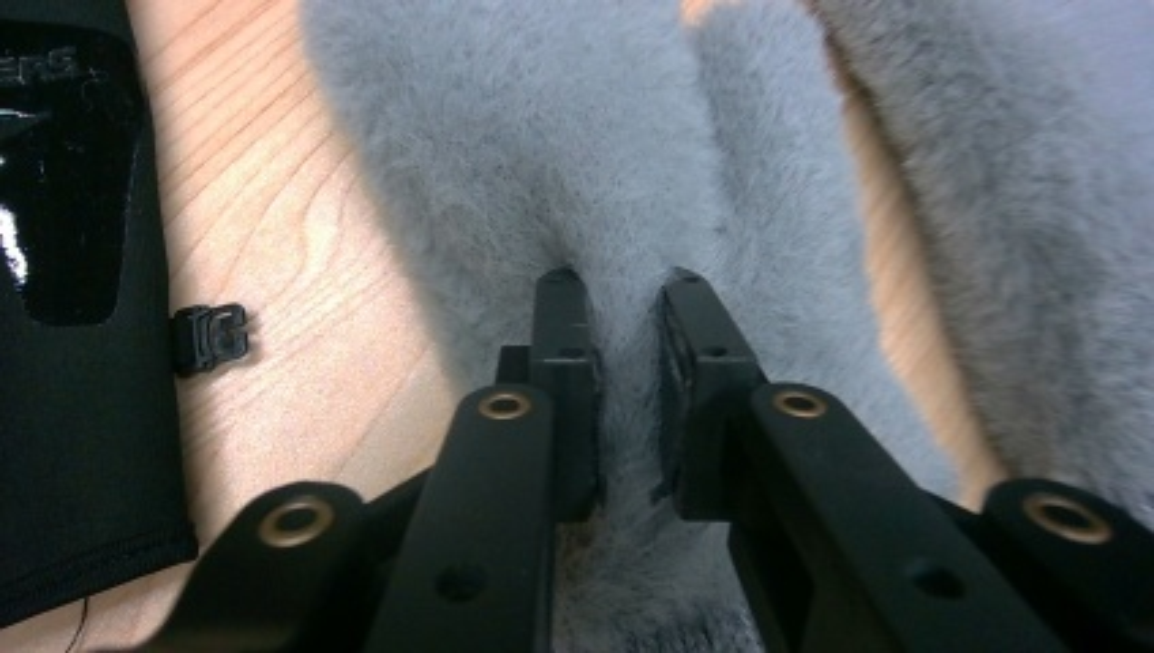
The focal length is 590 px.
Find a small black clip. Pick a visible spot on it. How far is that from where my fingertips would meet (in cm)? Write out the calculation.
Where the fingertips would meet: at (630, 337), depth ≈ 11.2 cm
Small black clip: at (210, 338), depth ≈ 11.6 cm
Ahead = object depth − fingertip depth = 11.6 − 11.2 = 0.4 cm
Right of the fingertips ≈ -8.2 cm
Down from the fingertips ≈ 0.0 cm
Straight-line distance = √(ahead² + right² + down²) = √(0.4² + (-8.2)² + 0.0²) = 8.2 cm
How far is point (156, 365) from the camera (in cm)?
11.0
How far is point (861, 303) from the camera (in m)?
0.125
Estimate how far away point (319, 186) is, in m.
0.131
